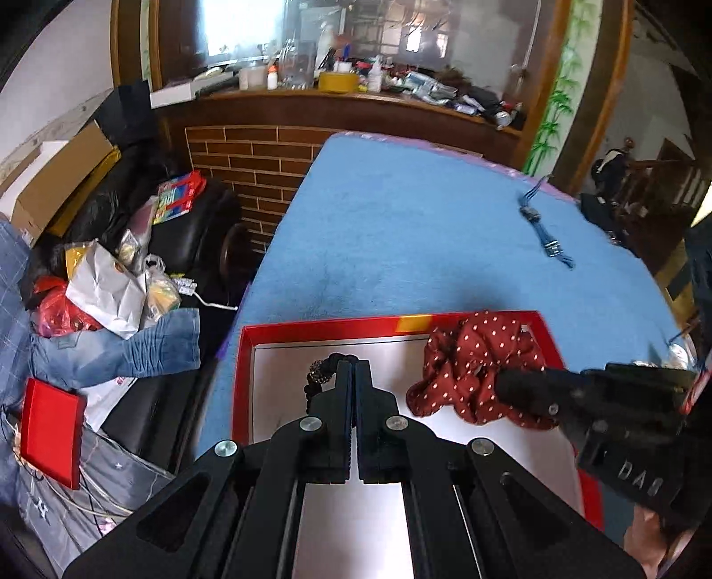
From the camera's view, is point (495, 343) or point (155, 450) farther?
point (155, 450)

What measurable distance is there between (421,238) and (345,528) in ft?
0.990

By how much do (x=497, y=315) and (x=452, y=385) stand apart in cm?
4.8

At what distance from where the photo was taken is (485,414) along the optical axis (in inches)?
5.07

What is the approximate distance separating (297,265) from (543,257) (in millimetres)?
351

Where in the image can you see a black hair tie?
(318, 379)

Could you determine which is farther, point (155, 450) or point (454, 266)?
point (155, 450)

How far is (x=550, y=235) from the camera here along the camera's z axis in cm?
36.1

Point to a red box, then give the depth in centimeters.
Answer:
(312, 328), 19.2 centimeters

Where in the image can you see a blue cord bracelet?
(549, 243)

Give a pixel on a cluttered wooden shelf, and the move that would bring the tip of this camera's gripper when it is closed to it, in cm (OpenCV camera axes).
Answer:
(356, 99), offset (0.6, -54.6, 43.9)

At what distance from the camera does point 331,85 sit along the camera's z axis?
0.542 m

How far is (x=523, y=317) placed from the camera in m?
0.224

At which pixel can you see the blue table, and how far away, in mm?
[401,232], 321 mm

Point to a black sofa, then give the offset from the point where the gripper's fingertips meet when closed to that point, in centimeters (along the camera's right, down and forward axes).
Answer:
(178, 223), offset (-51.4, -25.3, 53.2)

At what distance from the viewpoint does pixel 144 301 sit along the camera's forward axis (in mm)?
547

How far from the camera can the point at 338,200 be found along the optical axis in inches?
13.87

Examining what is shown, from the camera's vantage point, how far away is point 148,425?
0.443 meters

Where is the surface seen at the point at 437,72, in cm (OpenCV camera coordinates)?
(24.9, -67.0, 57.8)

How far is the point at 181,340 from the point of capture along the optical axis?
1.848 ft

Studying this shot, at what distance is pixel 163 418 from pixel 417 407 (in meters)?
0.629

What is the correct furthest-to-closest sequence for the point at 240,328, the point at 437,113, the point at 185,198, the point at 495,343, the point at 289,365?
the point at 185,198, the point at 437,113, the point at 240,328, the point at 289,365, the point at 495,343

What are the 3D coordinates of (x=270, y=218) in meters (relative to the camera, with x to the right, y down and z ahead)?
(-0.302, -0.285, 0.929)
